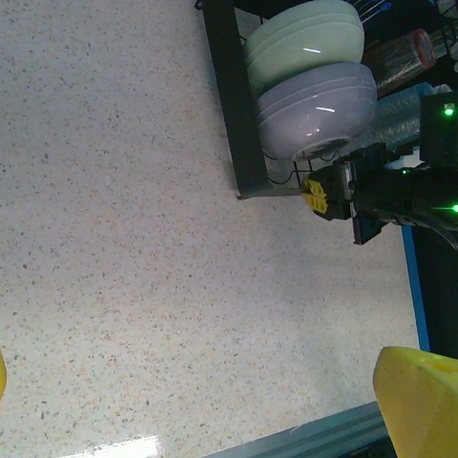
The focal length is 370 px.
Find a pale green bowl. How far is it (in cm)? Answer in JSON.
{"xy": [301, 43], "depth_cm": 40.6}
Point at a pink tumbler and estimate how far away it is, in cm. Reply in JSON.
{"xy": [401, 56], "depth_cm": 54.4}
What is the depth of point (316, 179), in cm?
44.2
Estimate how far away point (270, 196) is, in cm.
49.3
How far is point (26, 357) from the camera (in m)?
0.306
